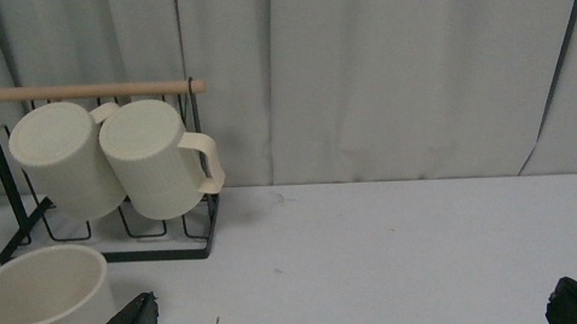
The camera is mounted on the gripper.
the cup at <150, 150>_width:
85 mm
the cup at <150, 150> camera depth:
418 mm
